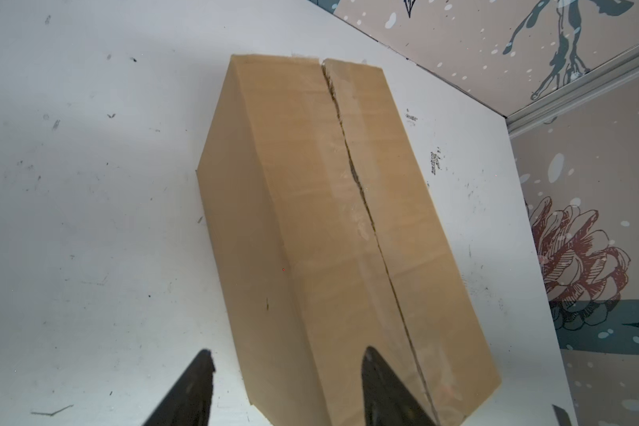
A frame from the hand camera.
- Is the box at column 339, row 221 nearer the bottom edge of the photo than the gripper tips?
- no
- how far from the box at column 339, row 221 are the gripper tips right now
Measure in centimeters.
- around 8.5 centimeters
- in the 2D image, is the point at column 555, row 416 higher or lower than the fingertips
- lower
